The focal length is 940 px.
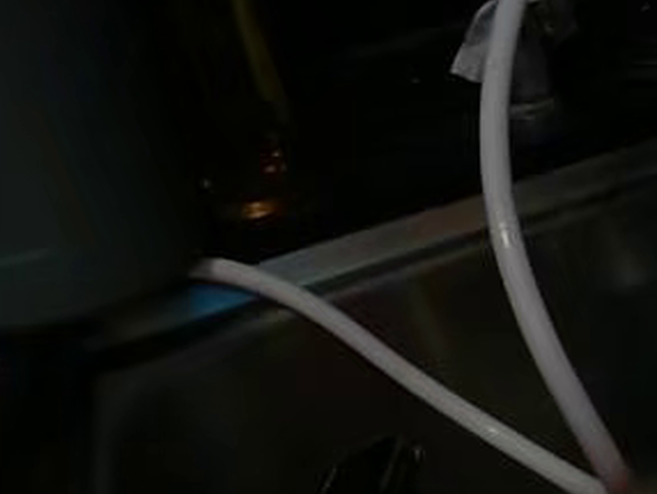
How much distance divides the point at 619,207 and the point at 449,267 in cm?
9.2

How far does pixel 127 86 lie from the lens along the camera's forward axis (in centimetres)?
38.8

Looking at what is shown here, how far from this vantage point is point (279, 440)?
42.1 cm

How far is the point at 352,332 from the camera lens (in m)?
0.426

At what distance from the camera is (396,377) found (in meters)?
0.426

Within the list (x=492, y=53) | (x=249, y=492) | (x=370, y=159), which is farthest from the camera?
(x=370, y=159)

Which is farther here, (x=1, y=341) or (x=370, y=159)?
(x=370, y=159)

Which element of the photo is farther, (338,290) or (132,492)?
(338,290)

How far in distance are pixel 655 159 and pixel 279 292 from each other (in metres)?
0.201

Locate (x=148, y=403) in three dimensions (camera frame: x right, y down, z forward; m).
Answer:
(-0.074, 0.065, 0.403)

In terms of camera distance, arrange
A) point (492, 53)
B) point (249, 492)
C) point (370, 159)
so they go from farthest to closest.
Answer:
point (370, 159)
point (249, 492)
point (492, 53)

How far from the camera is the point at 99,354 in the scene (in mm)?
427

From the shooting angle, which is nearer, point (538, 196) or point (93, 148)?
point (93, 148)

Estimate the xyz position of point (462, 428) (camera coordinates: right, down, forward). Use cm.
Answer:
(6.3, 8.6, 44.2)

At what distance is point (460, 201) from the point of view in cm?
45.7

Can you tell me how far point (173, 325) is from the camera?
43.2 centimetres

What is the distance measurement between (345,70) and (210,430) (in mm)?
229

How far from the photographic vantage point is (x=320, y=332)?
0.432 meters

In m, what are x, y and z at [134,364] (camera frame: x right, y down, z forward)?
(-0.083, 0.051, 0.421)

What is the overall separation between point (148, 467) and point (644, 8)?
1.279 ft

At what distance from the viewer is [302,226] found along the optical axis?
0.455 meters

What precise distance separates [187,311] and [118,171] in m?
0.077
